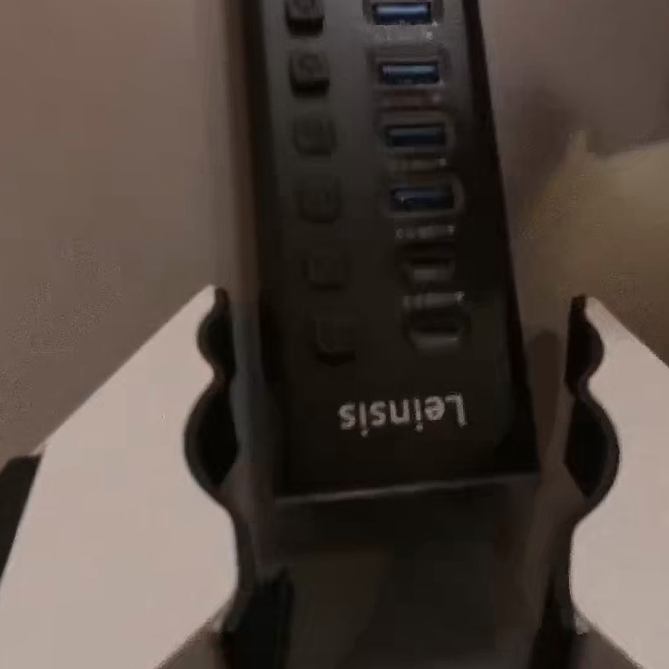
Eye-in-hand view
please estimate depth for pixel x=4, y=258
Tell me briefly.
Measured from the camera, pixel x=4, y=258 is 6.3 in away.
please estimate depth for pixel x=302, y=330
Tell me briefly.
Measured from the camera, pixel x=302, y=330 is 5.1 in away.
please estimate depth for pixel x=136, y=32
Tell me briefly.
Measured from the camera, pixel x=136, y=32 is 6.7 in away.
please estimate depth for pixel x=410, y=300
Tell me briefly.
Measured from the camera, pixel x=410, y=300 is 5.2 in away.
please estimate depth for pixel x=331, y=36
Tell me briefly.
Measured from the camera, pixel x=331, y=36 is 5.7 in away.
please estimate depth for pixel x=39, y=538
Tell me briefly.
Measured from the camera, pixel x=39, y=538 is 3.2 in away.
